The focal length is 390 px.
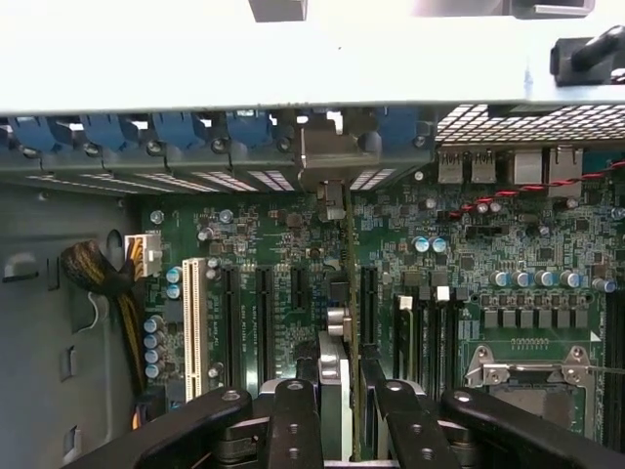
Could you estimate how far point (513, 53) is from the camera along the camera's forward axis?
0.075 metres

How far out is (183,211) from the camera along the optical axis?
0.229 m

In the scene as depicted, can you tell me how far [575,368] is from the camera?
0.726 feet

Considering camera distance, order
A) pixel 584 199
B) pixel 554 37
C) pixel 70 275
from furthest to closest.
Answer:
pixel 584 199
pixel 70 275
pixel 554 37

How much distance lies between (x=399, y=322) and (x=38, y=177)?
7.21 inches

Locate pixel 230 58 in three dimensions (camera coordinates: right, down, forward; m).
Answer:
(-0.016, -0.036, 0.076)

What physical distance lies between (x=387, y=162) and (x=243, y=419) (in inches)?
3.27

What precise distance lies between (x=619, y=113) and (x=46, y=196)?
0.227 m

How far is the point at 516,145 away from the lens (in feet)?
0.614

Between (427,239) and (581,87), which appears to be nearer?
(581,87)

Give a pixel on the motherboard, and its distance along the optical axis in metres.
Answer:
[509, 243], 0.223 metres

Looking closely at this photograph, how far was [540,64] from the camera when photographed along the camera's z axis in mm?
75

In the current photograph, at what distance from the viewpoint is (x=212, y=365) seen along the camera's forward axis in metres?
0.229

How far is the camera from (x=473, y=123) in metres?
0.153

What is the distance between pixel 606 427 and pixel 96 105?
29.8cm

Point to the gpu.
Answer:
[350, 294]

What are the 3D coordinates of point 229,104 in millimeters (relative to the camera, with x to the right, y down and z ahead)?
(-16, -27, 77)

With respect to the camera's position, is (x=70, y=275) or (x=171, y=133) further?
(x=70, y=275)

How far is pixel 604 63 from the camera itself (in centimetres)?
7.5
